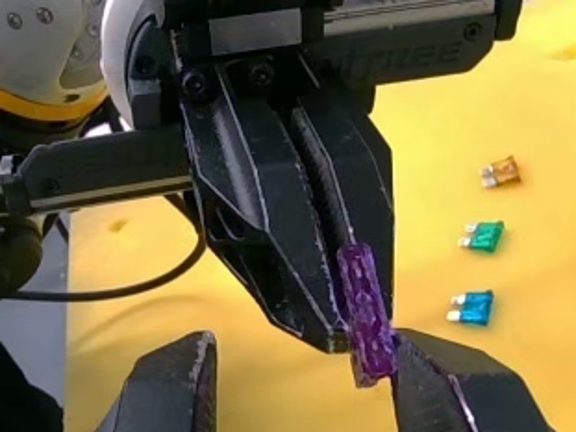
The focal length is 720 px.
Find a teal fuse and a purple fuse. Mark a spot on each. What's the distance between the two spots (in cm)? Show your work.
Teal fuse: pixel (486, 232), depth ≈ 35.6 cm
Purple fuse: pixel (371, 332), depth ≈ 9.7 cm
Difference across the image ≈ 11.2 cm
Depth difference = 35.6 - 9.7 = 25.9 cm
Distance = √(difference across the image² + depth difference²) = √(11.2² + 25.9²) = 28.2 cm
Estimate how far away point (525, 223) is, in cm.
35.4
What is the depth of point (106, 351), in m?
0.416
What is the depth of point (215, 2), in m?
0.143
